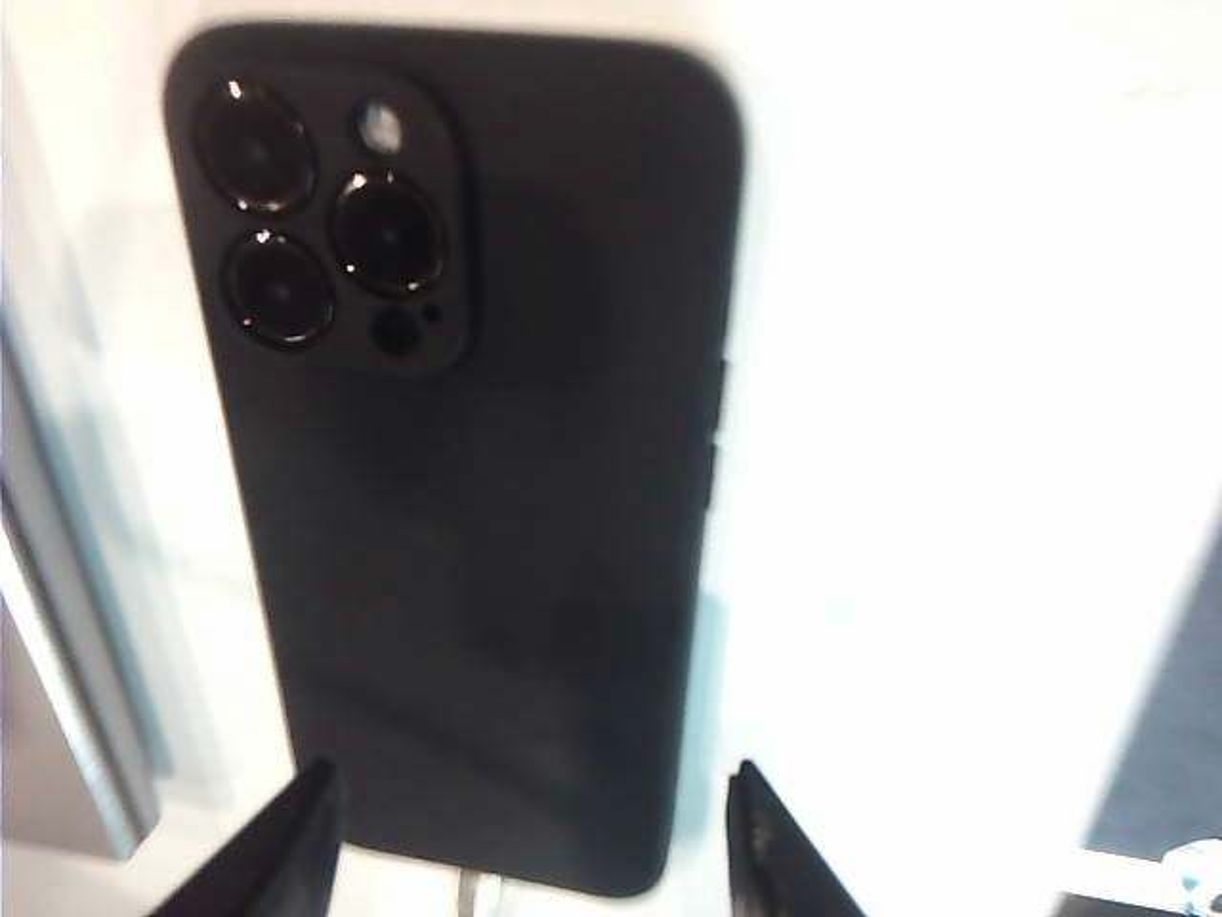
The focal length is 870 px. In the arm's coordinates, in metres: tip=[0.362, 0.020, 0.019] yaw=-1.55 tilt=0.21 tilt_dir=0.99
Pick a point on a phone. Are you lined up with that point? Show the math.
Phone: at (480, 518)
Going straight down, the gripper lands at: (622, 570)
Offset right in the picture ~ -0.022 m
Offset up in the picture ~ 0.008 m
Picture right, in the arm's axes = (cos(yaw), sin(yaw)) = (cos(-1.55), sin(-1.55)) = (0.021, -1.000)
Picture up, in the arm's axes = (-sin(yaw), cos(yaw)) = (1.000, 0.021)
Move = offset right * picture right + offset up * picture up = -0.022 * (0.021, -1.000) + 0.008 * (1.000, 0.021) = (0.008, 0.022) m
New position = tip + move = (0.362, 0.020) + (0.008, 0.022) = (0.370, 0.042) m
Distance to move = sqrt(0.008**2 + 0.022**2) = 0.023 m
Lined up (within 0.02 m)? 0.023 >= 0.02, so no
